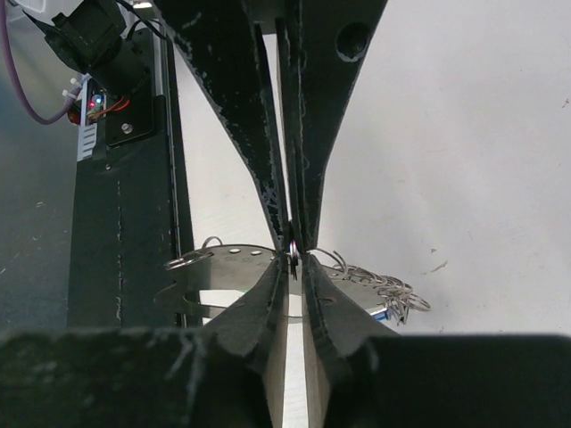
Measured from the camera, pixel x=53, y=181 is 51 centimetres away.
From the camera's viewpoint, the farther of pixel x=36, y=361 and pixel x=529, y=147 is pixel x=529, y=147.
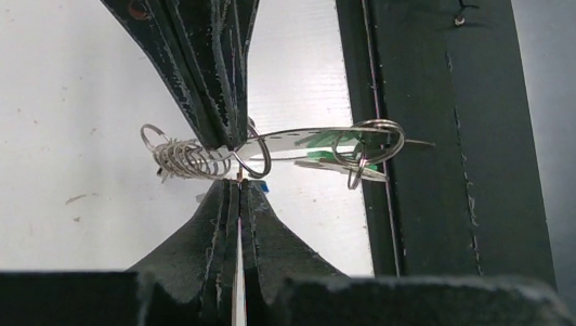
Measured from the camera, pixel x=79, y=21 is 37 centimetres away.
From the camera's viewpoint, the farther of pixel x=119, y=139 and pixel x=493, y=291 is pixel x=119, y=139.
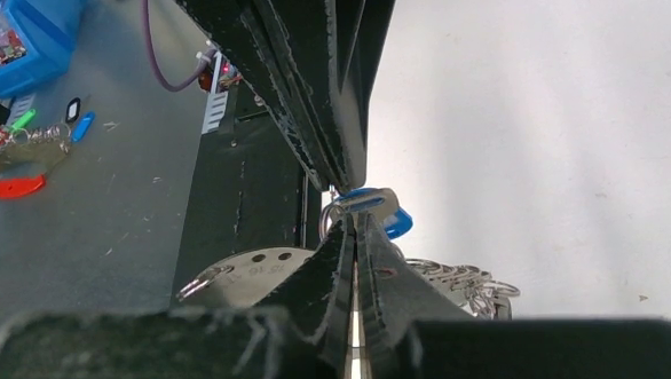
Measured from the camera, pixel x=242, y=133 is 54 centimetres away.
From the camera's viewpoint, the farther of pixel x=410, y=183 and pixel x=274, y=155 is pixel x=274, y=155.
